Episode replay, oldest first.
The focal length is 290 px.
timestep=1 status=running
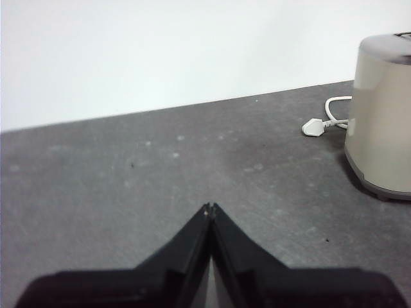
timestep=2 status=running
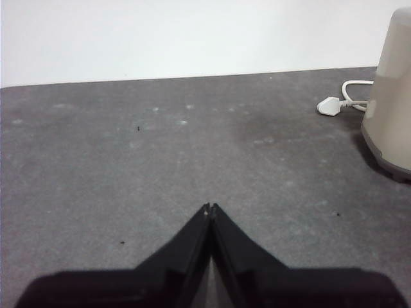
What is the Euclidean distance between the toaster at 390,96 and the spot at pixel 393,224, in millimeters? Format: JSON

{"answer_mm": 146}

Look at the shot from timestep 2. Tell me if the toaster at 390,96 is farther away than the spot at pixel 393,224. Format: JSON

{"answer": true}

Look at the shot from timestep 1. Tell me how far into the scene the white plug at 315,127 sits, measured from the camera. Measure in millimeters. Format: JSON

{"answer_mm": 534}

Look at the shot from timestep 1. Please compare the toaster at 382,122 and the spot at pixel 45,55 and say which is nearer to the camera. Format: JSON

{"answer": "toaster at 382,122"}

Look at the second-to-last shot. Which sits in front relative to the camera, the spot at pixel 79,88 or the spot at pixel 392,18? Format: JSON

{"answer": "spot at pixel 79,88"}

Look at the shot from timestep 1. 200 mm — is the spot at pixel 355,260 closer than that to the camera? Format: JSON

{"answer": false}

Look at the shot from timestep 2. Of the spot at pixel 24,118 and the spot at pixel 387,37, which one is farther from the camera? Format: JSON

{"answer": "spot at pixel 24,118"}

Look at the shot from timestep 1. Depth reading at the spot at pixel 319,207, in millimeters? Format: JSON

{"answer_mm": 364}

